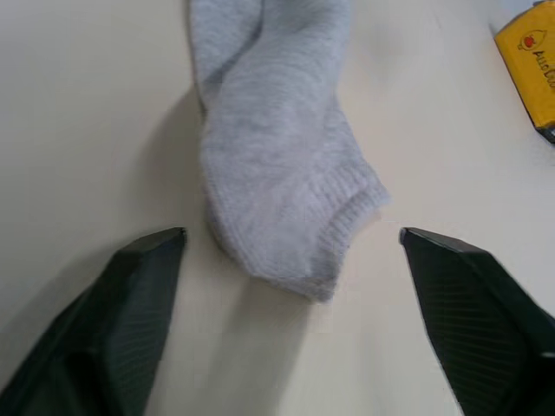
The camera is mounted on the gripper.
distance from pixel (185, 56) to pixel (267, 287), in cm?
8.7 cm

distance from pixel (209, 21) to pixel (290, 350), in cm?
12.7 cm

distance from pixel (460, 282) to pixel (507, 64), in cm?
54.6 cm

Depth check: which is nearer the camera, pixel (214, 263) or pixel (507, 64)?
pixel (214, 263)

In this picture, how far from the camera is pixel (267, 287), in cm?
10.6 cm

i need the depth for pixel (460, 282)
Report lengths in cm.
7.0 cm

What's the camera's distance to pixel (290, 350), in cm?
10.2 cm

